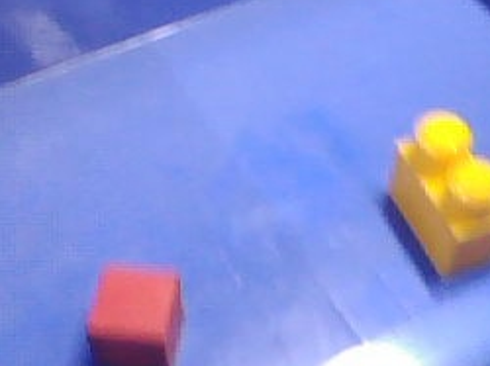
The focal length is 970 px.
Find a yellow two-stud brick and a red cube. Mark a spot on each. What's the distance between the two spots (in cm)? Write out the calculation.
Yellow two-stud brick: pixel (451, 198), depth ≈ 43.4 cm
Red cube: pixel (134, 318), depth ≈ 40.7 cm
Difference across the image ≈ 14.8 cm
Depth difference = 43.4 - 40.7 = 2.7 cm
Distance = sqrt(difference across the image^2 + depth difference^2) = sqrt(14.8^2 + 2.7^2) = 15.0 cm
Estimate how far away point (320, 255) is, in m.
0.471
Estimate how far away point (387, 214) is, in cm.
48.5
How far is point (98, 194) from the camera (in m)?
0.503
